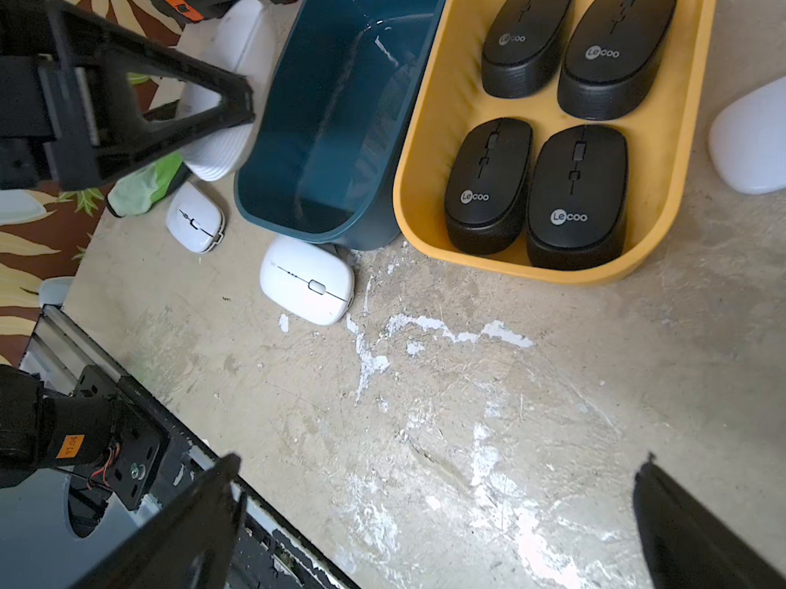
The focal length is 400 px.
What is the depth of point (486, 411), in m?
0.267
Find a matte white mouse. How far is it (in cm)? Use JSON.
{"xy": [767, 134], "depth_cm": 21.5}
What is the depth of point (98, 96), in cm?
16.3
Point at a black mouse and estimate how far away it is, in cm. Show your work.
Location: (612, 60)
Edges: (571, 37), (660, 62)
Size in the image = √((660 - 571)² + (62 - 37)²) = 92 px
Actual size ≈ 5.7 cm
Distance = focal length × actual size / size in the image = 400 × 5.7 / 92 = 24.8 cm
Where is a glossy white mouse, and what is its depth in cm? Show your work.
Location: (193, 219)
Edges: (176, 238), (212, 202)
Size in the image = √((212 - 176)² + (238 - 202)²) = 51 px
Actual size ≈ 5.8 cm
Distance = focal length × actual size / size in the image = 400 × 5.8 / 51 = 45.5 cm
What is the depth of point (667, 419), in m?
0.220
